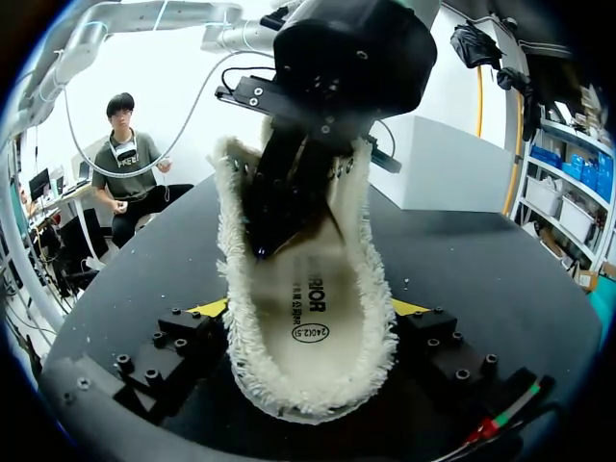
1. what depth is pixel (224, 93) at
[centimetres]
The depth is 10.2 cm.
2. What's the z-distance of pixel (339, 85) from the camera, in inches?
Roughly 3.2 in.
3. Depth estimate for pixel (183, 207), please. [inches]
That's 11.1 in.
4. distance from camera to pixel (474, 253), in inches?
That's 6.9 in.
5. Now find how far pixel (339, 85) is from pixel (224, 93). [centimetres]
7.5 cm or so.
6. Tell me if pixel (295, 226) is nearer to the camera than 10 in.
Yep.
